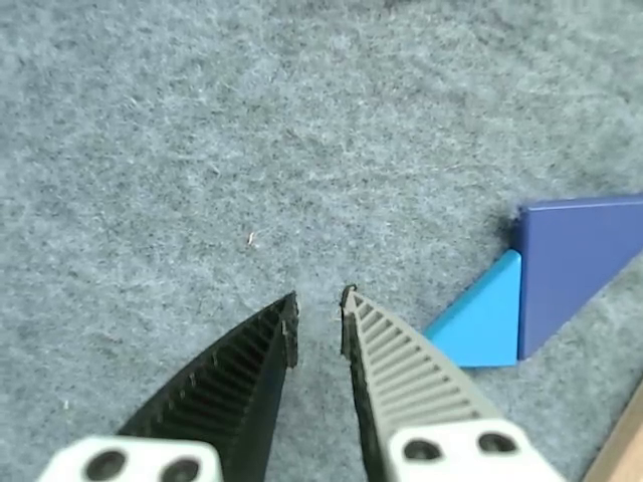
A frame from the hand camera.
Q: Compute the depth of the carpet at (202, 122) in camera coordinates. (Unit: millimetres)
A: about 131 mm
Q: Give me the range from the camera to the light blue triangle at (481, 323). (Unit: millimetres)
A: about 132 mm
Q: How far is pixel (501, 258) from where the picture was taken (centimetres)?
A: about 13.5 cm
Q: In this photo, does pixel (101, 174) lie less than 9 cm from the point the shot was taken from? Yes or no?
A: no
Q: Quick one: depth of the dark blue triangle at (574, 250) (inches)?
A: about 5.0 in
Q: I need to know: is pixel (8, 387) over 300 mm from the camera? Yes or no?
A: no
